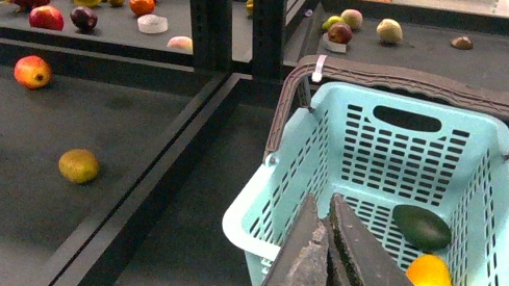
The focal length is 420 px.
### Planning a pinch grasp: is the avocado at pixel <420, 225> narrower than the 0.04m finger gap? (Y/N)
N

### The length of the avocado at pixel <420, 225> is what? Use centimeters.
9.6

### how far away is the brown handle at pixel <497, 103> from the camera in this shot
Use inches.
16.7

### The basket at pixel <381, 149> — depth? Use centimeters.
68.5

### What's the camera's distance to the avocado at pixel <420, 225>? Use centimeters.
60.9

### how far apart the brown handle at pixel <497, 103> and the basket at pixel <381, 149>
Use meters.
0.277

